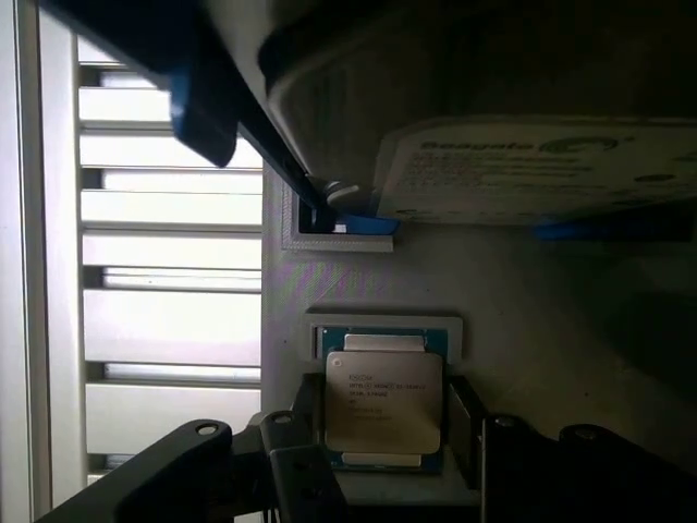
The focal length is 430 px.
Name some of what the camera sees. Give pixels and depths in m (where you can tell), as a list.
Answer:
- cpu [383,382]: 0.145 m
- pale grey holder [381,321]: 0.156 m
- silver hard drive [524,163]

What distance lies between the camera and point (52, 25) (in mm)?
168

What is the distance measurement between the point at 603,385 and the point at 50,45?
254 mm

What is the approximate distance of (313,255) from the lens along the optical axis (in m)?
0.165

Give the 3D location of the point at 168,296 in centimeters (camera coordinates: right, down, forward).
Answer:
(-7.3, 1.2, 17.5)

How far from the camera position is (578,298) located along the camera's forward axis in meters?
0.161

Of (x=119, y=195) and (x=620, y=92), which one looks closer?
(x=620, y=92)

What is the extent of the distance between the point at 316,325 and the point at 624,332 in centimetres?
11.7

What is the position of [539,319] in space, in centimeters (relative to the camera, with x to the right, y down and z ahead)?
(7.3, 2.0, 16.2)

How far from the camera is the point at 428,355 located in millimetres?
146

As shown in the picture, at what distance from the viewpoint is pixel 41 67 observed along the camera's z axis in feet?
0.558

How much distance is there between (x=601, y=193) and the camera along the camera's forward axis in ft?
0.269

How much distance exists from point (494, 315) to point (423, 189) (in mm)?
97

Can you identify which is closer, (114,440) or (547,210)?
(547,210)

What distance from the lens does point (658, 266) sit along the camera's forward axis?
15.9 centimetres

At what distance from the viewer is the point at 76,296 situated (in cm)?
17.5

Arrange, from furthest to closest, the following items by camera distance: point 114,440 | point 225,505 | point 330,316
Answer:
point 114,440, point 330,316, point 225,505

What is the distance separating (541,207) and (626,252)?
0.265ft
